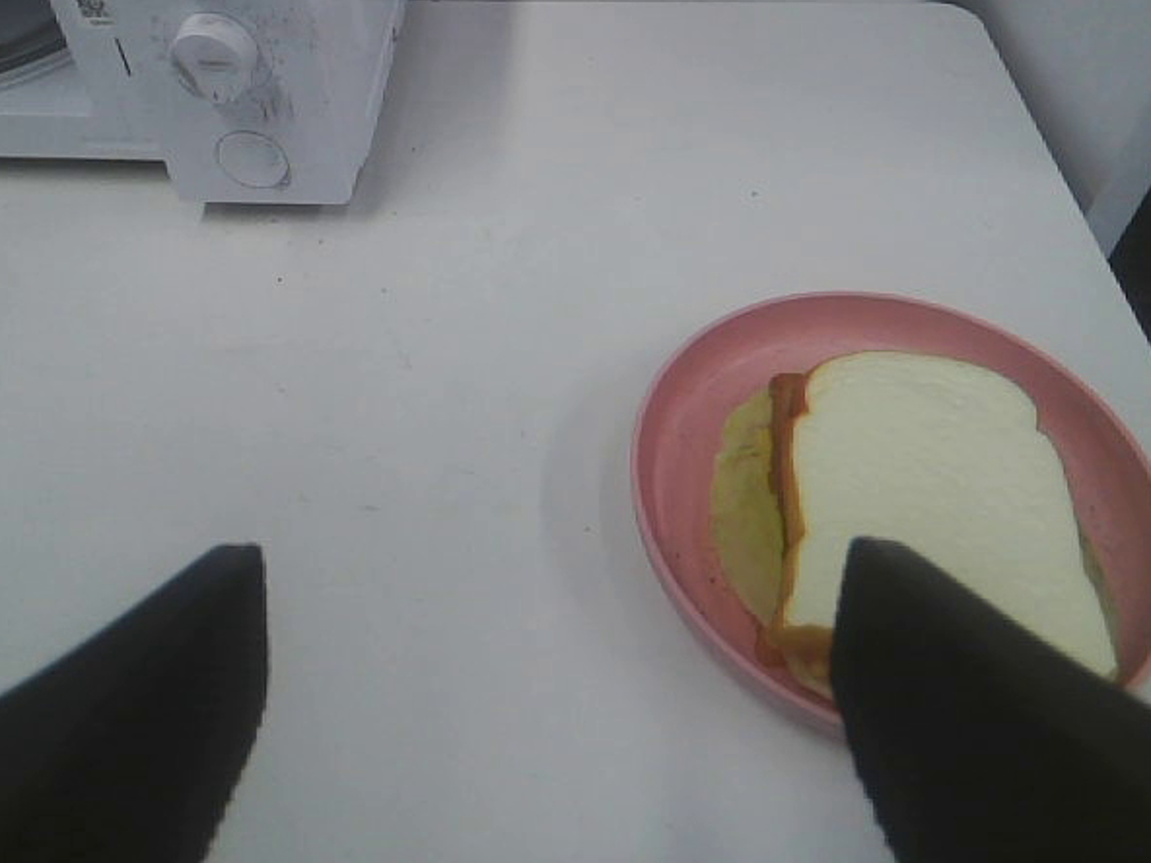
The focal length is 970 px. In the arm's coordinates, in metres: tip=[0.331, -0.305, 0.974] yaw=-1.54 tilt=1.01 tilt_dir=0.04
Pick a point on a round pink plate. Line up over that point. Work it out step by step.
Round pink plate: at (679, 418)
Going straight down, the gripper lands: below the picture
Error right in the picture ≈ 0.060 m
Error up in the picture ≈ 0.186 m
Picture right, in the arm's axes = (cos(yaw), sin(yaw)) = (cos(-1.54), sin(-1.54)) = (0.031, -1.000)
Picture up, in the arm's axes = (-sin(yaw), cos(yaw)) = (1.000, 0.031)
Move = error right × picture right + error up × picture up = 0.060 × (0.031, -1.000) + 0.186 × (1.000, 0.031) = (0.188, -0.054) m
Target = tip + move = (0.331, -0.305) + (0.188, -0.054) = (0.519, -0.359) m
Length of the move = √(0.188² + (-0.054)²) = 0.196 m
Lined up before moving (within 0.02 m)? 0.196 ≥ 0.02, so no
